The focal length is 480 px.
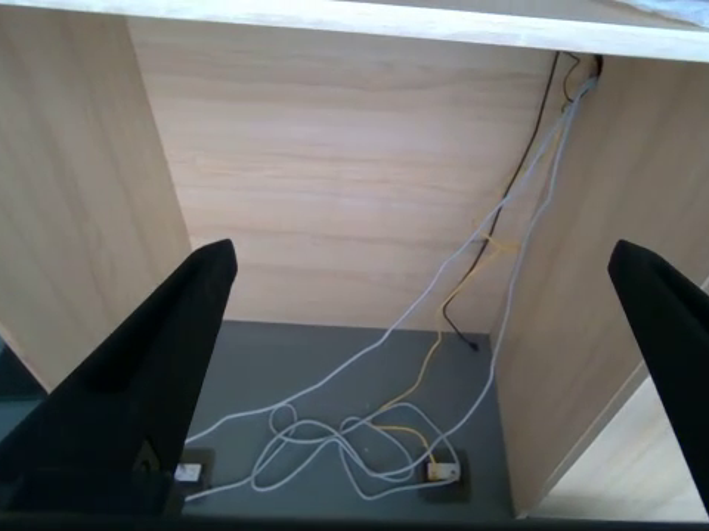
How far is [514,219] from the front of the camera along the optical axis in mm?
977

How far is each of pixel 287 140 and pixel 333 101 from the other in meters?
0.11

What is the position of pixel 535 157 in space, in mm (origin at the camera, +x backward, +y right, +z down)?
(-877, 320, -189)

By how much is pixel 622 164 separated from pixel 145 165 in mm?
735

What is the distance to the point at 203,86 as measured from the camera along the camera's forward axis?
84.4cm

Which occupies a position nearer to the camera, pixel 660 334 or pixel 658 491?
pixel 660 334

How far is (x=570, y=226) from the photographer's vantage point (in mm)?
798

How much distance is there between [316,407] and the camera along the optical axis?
110.2cm

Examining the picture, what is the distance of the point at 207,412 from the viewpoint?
1.11 m

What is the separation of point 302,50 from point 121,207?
36.7 cm

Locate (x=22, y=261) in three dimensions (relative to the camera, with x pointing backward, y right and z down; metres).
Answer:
(-0.613, -0.380, -0.003)

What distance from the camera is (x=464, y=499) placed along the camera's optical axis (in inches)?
38.90

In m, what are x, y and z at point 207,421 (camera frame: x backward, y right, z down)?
(-1.089, -0.310, 0.335)

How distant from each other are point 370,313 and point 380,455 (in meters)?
0.32

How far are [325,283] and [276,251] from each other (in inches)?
5.39

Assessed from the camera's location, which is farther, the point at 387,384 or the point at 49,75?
the point at 387,384

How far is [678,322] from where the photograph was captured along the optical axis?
0.321ft

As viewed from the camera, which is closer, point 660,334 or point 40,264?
point 660,334

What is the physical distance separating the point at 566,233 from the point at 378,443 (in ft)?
1.89

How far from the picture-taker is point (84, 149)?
71.1 centimetres

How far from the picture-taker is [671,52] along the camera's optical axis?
1.003 feet

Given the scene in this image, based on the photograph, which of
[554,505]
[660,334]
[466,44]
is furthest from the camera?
[554,505]

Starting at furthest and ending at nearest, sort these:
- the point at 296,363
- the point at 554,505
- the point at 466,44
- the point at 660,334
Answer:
the point at 296,363 > the point at 554,505 > the point at 466,44 > the point at 660,334
